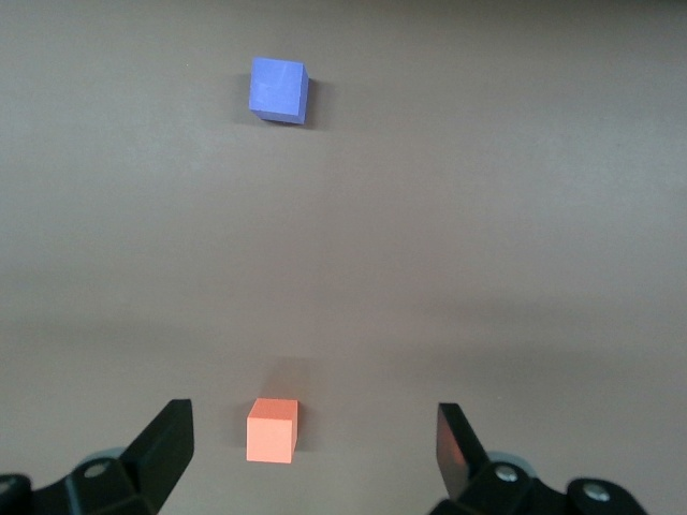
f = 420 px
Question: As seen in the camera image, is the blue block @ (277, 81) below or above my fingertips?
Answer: above

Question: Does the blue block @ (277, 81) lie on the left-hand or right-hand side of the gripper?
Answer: left

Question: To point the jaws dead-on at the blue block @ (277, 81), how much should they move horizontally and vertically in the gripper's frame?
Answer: 6.7 cm left, then 23.1 cm up

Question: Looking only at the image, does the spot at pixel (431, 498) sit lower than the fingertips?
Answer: yes

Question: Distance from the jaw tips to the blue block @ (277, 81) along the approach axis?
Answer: 35.3 cm

